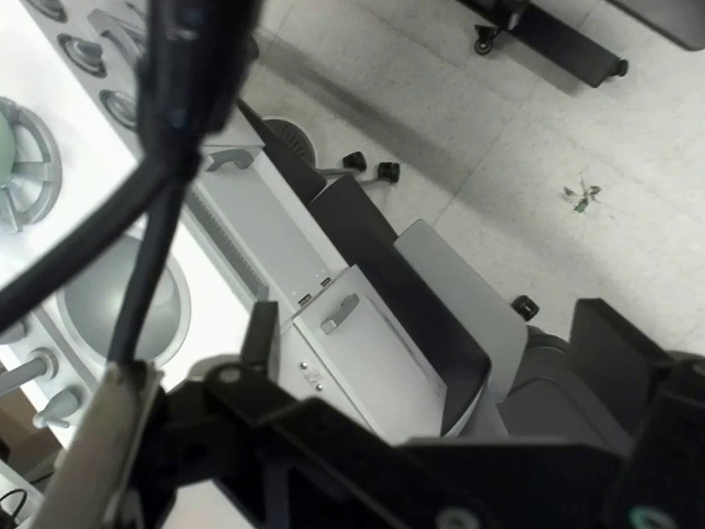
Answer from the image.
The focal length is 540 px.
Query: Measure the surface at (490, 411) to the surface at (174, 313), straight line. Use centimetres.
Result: 44.3 cm
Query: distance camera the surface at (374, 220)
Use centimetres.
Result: 92.8 cm
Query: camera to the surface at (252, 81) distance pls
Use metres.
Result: 1.419 m
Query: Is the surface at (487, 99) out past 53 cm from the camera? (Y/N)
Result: Y
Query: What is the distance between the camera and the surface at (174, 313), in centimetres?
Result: 54.8 cm
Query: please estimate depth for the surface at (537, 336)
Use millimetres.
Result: 1185 mm
